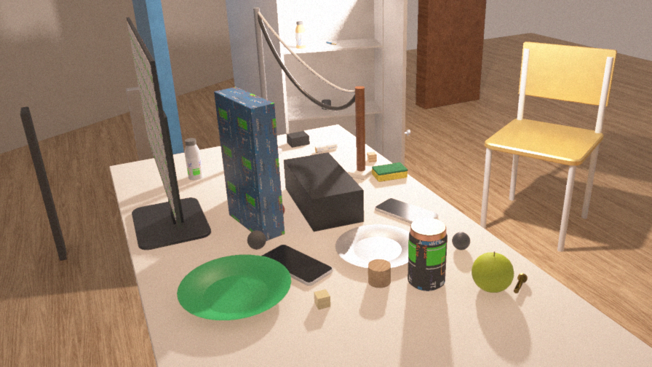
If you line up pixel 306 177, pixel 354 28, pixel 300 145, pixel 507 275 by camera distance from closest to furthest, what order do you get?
pixel 507 275
pixel 306 177
pixel 300 145
pixel 354 28

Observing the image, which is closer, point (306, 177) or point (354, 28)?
point (306, 177)

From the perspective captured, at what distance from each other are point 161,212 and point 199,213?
0.319 ft

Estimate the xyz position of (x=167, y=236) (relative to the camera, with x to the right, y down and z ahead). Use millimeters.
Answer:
(-372, 124, 1387)

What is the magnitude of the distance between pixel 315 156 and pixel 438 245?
562 mm

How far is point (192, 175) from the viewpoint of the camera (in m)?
1.690

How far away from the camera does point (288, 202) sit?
154.5 centimetres

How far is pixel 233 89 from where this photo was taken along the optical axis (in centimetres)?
136.7

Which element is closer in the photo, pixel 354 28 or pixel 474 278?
pixel 474 278

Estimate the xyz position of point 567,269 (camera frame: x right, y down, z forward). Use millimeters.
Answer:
(1059, 379, 2592)

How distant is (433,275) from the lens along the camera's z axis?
1.144 metres

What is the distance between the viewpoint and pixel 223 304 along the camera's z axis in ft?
3.759

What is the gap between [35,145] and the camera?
2585 mm

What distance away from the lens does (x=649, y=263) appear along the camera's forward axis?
2612 mm

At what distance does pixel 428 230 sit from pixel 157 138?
1.940 ft

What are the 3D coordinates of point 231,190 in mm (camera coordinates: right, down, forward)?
(-231, 17, 1436)

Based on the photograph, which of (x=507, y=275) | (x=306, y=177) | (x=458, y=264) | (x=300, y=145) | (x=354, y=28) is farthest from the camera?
(x=354, y=28)

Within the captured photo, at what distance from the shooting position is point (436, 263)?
1.135 metres

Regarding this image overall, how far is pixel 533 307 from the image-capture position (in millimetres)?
1106

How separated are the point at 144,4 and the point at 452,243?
1.510 m

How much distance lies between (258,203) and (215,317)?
320mm

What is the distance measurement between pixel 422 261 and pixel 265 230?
39.4 cm

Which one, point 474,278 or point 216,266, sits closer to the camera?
point 474,278
